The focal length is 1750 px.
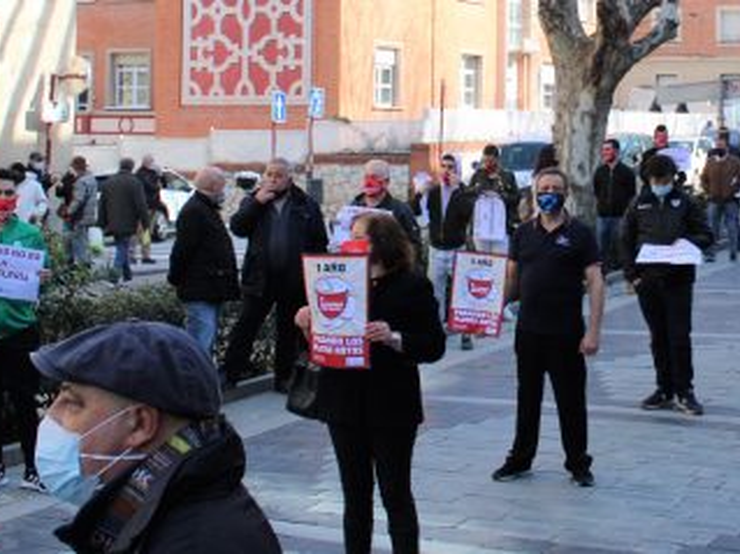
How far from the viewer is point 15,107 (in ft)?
84.9

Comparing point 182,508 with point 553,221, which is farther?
point 553,221

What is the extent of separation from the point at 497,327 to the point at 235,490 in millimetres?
6284

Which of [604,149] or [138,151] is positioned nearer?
[604,149]

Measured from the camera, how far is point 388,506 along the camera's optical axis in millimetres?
7057

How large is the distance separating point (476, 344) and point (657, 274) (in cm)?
388

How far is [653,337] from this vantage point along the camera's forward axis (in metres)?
11.8

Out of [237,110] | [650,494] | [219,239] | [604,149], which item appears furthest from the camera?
[237,110]

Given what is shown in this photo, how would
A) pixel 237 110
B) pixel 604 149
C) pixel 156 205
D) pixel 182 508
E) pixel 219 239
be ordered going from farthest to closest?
pixel 237 110, pixel 156 205, pixel 604 149, pixel 219 239, pixel 182 508

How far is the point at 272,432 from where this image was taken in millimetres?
11150

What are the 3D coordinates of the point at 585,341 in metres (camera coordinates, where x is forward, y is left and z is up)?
(9.29, -1.15, -0.35)

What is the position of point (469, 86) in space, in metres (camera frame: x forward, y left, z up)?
(47.74, -2.72, 5.19)

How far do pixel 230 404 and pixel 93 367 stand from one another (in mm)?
9218

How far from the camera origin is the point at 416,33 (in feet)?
145

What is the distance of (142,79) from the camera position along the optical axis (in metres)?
45.0

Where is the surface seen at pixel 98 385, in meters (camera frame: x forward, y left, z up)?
(3.08, 0.47, -0.19)

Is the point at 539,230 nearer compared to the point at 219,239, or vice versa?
the point at 539,230

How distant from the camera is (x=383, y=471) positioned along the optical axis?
23.1 ft

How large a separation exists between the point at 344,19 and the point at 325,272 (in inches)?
1351

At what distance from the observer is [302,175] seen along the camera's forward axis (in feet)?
128

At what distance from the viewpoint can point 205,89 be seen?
140 feet

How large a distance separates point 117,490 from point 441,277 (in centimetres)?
1253

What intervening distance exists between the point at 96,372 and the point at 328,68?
126 ft
